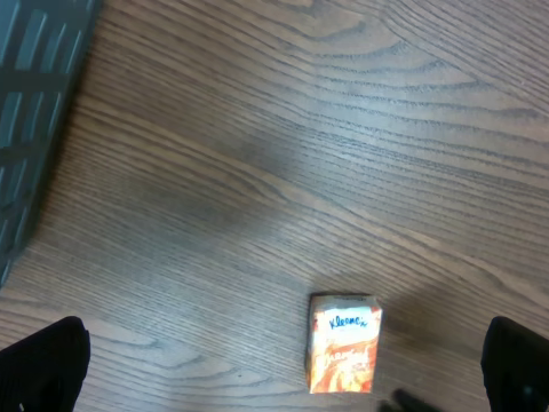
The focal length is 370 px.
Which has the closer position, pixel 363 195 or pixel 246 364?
pixel 363 195

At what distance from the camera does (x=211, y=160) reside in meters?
0.268

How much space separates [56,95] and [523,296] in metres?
0.376

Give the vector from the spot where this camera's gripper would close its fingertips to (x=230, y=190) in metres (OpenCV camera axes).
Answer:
(-0.033, -0.045, 0.179)

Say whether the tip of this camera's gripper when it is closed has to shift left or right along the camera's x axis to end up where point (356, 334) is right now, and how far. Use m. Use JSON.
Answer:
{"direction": "right", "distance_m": 0.061}

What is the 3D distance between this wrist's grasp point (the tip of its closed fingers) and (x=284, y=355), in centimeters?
23.4

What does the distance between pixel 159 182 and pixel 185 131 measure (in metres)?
0.042

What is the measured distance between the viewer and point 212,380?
31.4 centimetres

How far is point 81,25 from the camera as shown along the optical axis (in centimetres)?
21.7

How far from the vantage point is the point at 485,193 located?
0.284 metres

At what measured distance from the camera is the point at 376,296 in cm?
30.1

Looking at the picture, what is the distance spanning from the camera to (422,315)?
30.7cm

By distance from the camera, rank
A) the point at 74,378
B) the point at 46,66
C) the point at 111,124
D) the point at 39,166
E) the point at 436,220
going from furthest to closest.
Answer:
the point at 436,220 > the point at 111,124 > the point at 39,166 > the point at 46,66 > the point at 74,378

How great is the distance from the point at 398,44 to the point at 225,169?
149mm

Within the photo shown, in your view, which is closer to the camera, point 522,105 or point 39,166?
point 39,166

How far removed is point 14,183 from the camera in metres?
0.200

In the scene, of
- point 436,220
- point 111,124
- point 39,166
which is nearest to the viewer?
point 39,166

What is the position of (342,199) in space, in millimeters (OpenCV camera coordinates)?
(51, -5, 280)

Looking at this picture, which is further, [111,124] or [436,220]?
[436,220]

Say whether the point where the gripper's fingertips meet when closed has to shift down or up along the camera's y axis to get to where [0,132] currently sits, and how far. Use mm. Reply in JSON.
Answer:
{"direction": "up", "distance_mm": 67}

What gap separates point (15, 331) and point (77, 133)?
0.555 ft

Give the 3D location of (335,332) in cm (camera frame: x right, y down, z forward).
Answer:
(4.6, 9.5, 27.8)

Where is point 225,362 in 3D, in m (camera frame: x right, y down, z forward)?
(-0.041, 0.131, 0.310)

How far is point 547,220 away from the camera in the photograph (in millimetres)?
291

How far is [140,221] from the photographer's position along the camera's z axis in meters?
0.277

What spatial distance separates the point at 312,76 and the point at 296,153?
0.055 m

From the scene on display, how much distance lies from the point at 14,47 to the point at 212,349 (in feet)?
0.808
